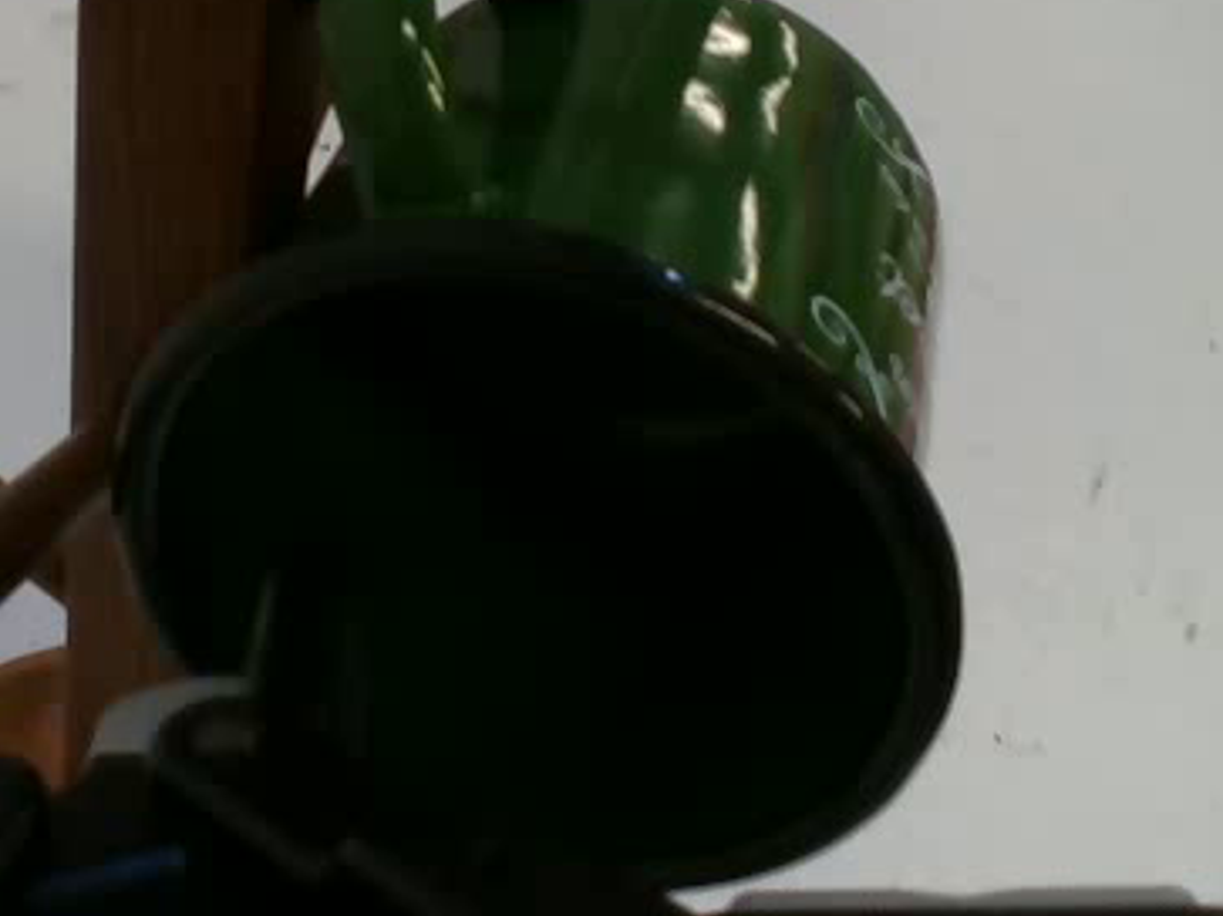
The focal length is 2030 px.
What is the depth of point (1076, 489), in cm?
55.6
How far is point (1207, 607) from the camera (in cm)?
53.2
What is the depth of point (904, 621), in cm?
20.7
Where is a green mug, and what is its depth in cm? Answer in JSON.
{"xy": [530, 473], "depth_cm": 25.5}
